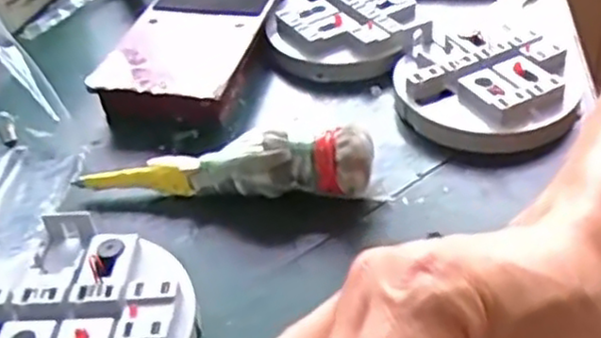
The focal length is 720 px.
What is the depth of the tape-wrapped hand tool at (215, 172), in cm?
36.3
